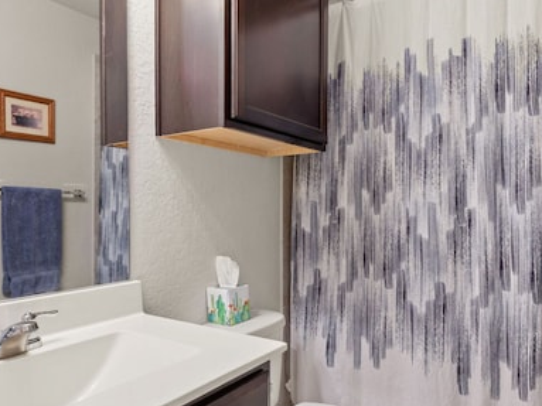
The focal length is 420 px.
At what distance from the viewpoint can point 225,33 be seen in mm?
1196

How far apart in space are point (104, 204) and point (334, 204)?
1017 mm

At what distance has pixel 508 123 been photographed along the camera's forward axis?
1.51 m

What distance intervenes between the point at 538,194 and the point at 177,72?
129cm

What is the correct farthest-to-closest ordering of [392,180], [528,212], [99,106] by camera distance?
[392,180], [528,212], [99,106]

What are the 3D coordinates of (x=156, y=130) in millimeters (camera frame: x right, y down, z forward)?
(-368, -229, 1346)

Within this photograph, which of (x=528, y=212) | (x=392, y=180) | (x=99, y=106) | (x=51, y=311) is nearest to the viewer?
(x=51, y=311)

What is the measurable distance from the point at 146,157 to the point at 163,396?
2.72 ft

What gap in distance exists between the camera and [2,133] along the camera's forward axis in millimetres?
1004

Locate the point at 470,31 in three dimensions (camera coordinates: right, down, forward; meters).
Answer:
(0.75, -0.64, 1.60)

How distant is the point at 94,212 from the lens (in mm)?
1207

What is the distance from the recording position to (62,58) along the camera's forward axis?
114cm

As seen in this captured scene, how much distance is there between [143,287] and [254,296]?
2.03ft

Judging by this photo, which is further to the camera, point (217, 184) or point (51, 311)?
point (217, 184)

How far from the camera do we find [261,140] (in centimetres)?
153

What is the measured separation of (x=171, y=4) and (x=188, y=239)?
2.47 feet

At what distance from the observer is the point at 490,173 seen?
1.54m

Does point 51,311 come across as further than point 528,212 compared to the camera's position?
No

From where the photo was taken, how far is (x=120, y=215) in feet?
4.13

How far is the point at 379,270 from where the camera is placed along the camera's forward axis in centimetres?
176

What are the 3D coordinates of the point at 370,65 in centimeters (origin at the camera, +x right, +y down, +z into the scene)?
(43, -59, 183)

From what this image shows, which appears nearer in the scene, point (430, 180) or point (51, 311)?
point (51, 311)

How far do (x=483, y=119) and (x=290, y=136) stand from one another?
73 centimetres
